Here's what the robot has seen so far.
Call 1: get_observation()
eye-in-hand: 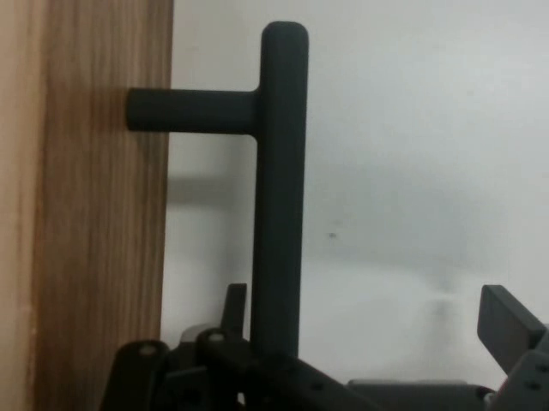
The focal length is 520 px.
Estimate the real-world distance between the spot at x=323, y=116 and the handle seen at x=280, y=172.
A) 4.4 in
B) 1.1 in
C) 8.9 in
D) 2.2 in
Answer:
A)
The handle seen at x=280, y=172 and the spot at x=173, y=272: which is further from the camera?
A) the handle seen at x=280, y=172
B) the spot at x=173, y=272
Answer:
B)
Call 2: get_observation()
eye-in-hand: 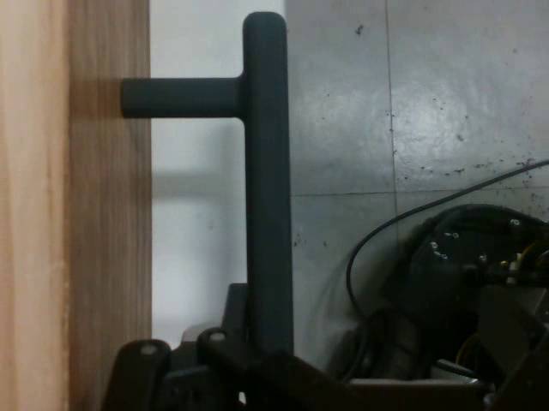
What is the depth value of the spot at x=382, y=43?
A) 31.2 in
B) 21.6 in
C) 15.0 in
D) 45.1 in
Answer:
A)
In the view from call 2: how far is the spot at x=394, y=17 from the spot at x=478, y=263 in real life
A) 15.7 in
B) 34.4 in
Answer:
A)
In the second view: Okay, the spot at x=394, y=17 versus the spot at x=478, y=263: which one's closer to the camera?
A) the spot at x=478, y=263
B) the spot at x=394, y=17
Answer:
A)
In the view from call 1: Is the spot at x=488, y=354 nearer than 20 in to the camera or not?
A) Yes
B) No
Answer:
A)
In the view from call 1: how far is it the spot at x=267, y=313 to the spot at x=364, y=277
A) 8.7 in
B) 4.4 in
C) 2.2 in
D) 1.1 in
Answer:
B)
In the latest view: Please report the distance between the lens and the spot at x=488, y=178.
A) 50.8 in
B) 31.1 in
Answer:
B)
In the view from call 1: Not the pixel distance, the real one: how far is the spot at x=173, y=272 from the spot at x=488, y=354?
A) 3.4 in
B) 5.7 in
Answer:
B)
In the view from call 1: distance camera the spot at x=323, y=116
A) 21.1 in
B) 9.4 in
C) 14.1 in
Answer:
B)
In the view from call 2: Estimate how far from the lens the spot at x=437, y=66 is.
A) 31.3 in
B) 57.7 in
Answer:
A)
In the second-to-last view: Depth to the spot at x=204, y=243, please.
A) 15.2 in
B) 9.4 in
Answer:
B)
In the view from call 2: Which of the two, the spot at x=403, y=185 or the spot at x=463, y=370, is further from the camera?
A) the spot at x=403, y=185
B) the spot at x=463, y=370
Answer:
A)
